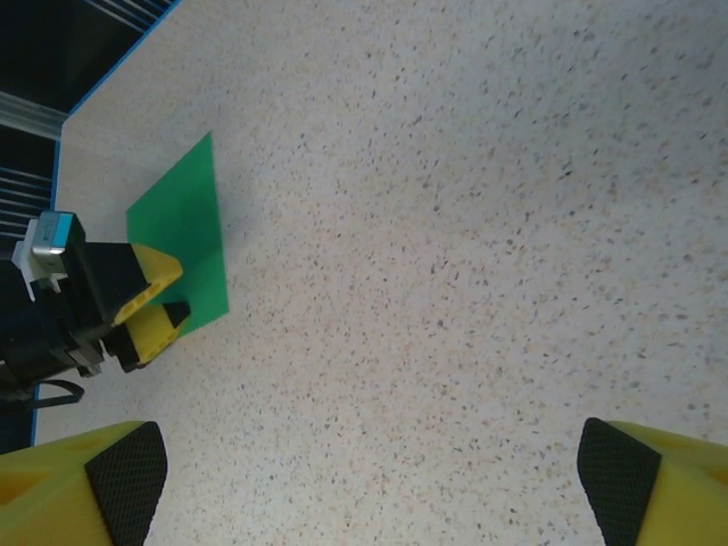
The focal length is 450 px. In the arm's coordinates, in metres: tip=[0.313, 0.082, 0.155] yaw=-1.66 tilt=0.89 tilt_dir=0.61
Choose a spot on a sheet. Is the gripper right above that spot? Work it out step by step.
Sheet: pixel (182, 234)
Going straight down, the gripper lands at: (571, 395)
Offset right in the image ≈ -0.361 m
Offset up in the image ≈ 0.145 m
Image right, in the arm's axes = (cos(yaw), sin(yaw)) = (cos(-1.66), sin(-1.66)) = (-0.089, -0.996)
Image up, in the arm's axes = (-sin(yaw), cos(yaw)) = (0.996, -0.089)
Move = offset right * image right + offset up * image up = -0.361 * (-0.089, -0.996) + 0.145 * (0.996, -0.089) = (0.177, 0.347) m
Goal = tip + move = (0.313, 0.082) + (0.177, 0.347) = (0.490, 0.429) m
Distance to move = sqrt(0.177^2 + 0.347^2) = 0.390 m
Lined up (within 0.02 m)? 0.390 >= 0.02, so no
